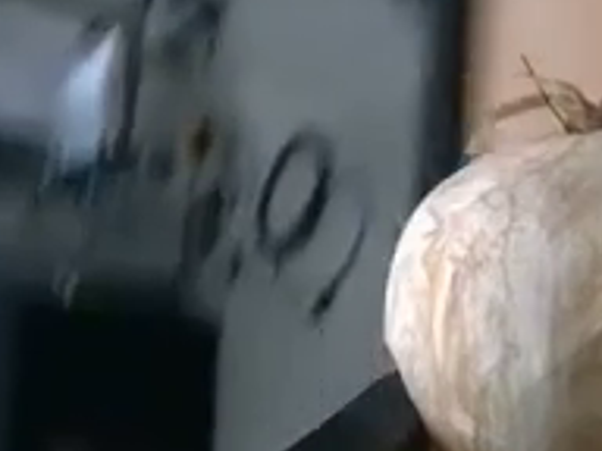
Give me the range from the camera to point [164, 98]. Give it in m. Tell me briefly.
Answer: Approximately 3.20 meters.
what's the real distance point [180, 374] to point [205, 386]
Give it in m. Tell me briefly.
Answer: About 0.07 meters.
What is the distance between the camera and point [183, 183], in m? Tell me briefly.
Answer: It's about 2.97 meters away.
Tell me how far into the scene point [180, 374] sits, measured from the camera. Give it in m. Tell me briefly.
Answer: Its depth is about 2.71 meters.
